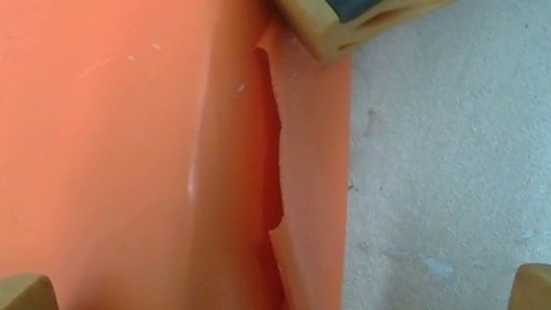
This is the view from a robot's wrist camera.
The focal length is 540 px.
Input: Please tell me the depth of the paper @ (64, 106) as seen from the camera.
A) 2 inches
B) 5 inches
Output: B
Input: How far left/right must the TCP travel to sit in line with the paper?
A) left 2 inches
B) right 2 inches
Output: A
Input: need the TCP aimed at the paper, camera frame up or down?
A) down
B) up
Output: B
